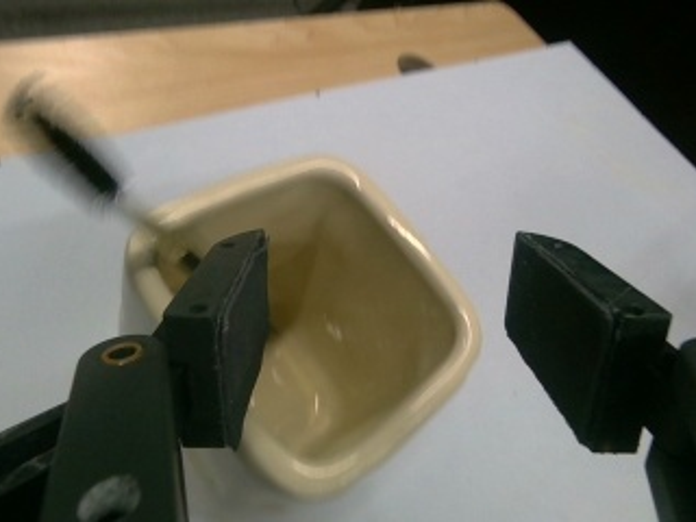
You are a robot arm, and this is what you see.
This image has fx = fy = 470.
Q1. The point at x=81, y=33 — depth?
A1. 122.0 centimeters

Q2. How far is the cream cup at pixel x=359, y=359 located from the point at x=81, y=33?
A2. 139.9 centimeters

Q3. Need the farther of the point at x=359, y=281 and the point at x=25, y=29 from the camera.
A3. The point at x=25, y=29

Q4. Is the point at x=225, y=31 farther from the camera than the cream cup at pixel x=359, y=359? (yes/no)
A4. Yes

